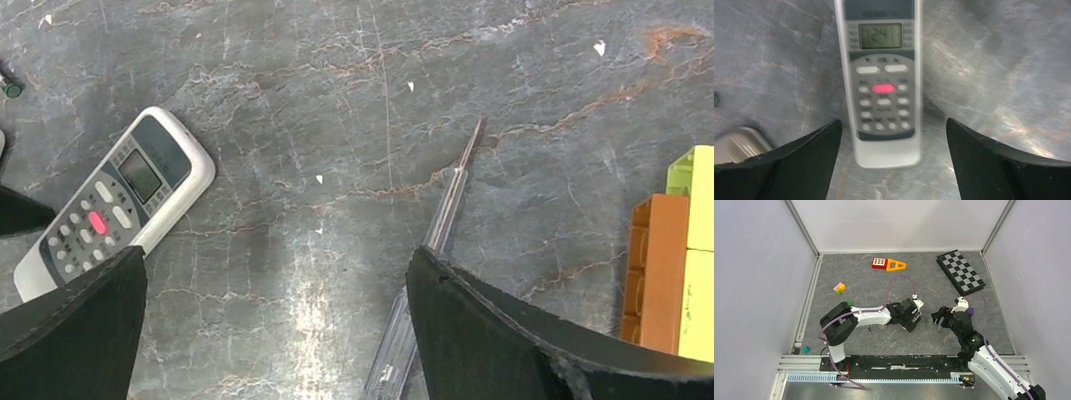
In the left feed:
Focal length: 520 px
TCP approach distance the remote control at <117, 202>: 0.089 m
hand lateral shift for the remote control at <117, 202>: left by 0.085 m
